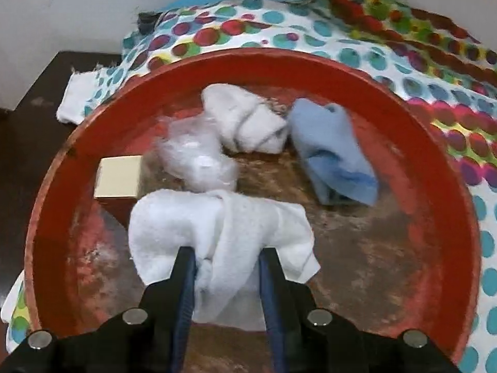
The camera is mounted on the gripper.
Check whether the width of the white cloth seen at 247,123 is under 10 centimetres. (yes/no)
Answer: yes
Any idea how far the white cloth seen at 247,123 is from the small box seen at 118,184 in centimetres?
Answer: 10.5 centimetres
